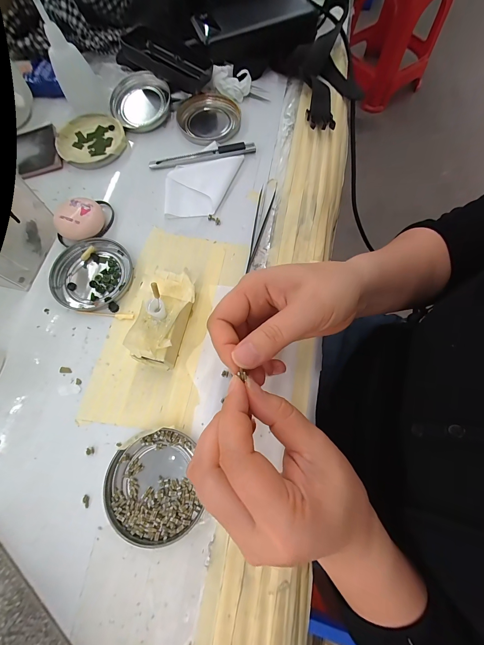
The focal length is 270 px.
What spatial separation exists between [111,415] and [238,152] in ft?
1.031

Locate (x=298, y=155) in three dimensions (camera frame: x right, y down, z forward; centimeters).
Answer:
(6.6, -19.6, 31.8)

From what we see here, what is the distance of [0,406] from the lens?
239 millimetres

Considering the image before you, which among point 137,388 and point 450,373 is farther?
point 137,388

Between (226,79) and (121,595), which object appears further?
(226,79)

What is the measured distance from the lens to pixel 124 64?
35.2 cm

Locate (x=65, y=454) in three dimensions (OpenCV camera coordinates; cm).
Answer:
(-14.7, 11.0, 22.6)

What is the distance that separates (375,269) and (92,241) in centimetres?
27.5

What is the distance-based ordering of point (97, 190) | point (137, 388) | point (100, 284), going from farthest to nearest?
point (97, 190) → point (100, 284) → point (137, 388)

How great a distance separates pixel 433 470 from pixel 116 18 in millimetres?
646

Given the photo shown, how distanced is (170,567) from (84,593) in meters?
0.064

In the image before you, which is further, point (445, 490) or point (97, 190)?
point (97, 190)

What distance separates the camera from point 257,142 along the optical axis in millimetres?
331

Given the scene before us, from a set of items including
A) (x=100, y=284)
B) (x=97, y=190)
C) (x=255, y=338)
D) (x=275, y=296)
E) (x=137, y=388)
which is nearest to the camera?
(x=255, y=338)

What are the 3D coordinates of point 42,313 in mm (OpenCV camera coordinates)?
(-197, -8, 266)

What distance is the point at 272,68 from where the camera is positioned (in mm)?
372

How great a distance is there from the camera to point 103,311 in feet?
0.870

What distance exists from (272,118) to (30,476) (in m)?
0.456

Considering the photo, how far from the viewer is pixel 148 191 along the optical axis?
316 millimetres

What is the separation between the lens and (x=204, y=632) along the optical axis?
188mm

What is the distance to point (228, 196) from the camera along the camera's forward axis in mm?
304

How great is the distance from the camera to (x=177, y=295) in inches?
9.23

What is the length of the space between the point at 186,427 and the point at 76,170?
1.055 feet
